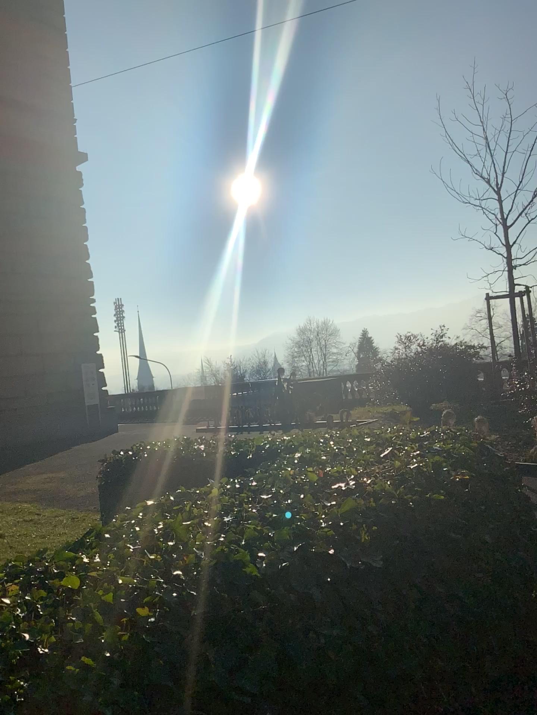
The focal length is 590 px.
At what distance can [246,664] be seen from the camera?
1250mm

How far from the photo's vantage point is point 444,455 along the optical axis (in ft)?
9.10

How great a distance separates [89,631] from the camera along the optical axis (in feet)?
3.83

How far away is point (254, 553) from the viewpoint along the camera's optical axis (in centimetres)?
161

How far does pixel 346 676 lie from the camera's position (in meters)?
1.45

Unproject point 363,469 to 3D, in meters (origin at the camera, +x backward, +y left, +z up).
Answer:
(-2.38, -0.39, -0.48)

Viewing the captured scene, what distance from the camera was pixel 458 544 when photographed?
216 centimetres

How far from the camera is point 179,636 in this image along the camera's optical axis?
48.1 inches

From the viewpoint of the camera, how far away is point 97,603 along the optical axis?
1253 mm

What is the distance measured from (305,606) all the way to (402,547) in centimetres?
58

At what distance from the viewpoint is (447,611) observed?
1.87 m

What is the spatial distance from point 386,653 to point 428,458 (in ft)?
3.84

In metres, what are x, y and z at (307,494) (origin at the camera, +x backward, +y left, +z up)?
(-2.05, -0.14, -0.50)

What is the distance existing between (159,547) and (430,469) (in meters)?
1.33

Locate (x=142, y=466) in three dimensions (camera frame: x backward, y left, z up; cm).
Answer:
(-458, 96, -90)
